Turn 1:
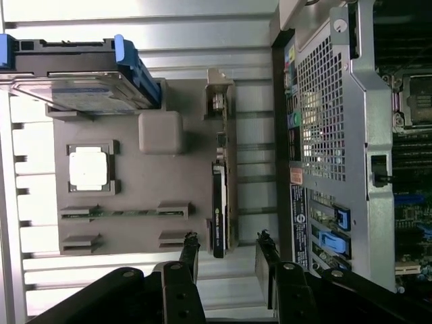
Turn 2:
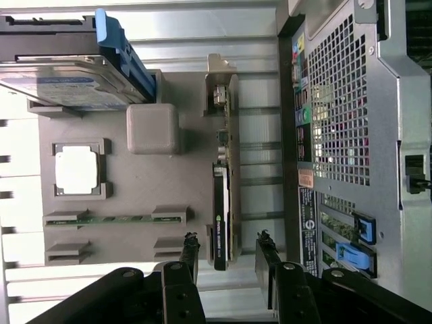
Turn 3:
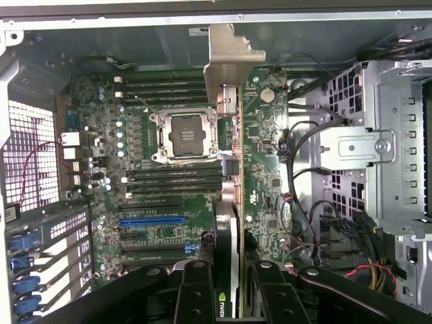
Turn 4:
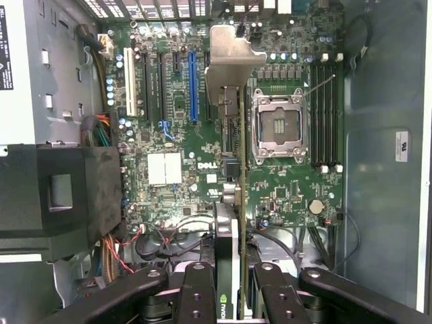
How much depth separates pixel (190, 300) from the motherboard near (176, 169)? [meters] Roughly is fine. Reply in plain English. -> Looks like 0.28 metres.
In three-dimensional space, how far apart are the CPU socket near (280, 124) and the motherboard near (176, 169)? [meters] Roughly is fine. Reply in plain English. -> Best guess: 0.15 metres.
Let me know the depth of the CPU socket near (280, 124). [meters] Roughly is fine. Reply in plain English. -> Around 0.36 metres.
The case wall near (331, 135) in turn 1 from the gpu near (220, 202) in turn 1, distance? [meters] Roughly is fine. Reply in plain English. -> Just about 0.11 metres.
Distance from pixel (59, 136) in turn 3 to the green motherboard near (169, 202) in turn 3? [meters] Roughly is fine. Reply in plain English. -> That's roughly 0.16 metres.
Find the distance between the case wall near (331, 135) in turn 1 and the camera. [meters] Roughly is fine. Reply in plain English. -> Somewhere near 0.21 metres.
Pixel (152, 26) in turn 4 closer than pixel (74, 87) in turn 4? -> No.
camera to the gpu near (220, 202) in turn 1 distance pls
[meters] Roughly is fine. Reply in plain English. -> The depth is 0.25 metres.
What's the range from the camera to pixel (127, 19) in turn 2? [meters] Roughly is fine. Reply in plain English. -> Looks like 0.29 metres.
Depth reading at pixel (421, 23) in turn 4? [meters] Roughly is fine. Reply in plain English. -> Roughly 0.22 metres from the viewpoint.
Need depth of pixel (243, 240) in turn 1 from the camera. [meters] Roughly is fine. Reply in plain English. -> Approximately 0.33 metres.
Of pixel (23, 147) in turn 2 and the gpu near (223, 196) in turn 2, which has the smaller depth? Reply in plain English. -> The gpu near (223, 196) in turn 2 is closer to the camera.
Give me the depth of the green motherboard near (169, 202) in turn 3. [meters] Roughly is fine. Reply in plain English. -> It's roughly 0.37 metres from the lens.
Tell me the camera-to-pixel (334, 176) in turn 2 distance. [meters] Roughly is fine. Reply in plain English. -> About 0.21 metres.
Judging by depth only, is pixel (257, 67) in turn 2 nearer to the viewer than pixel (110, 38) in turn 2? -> No.
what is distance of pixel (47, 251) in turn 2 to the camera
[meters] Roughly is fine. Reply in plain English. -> Around 0.27 metres.
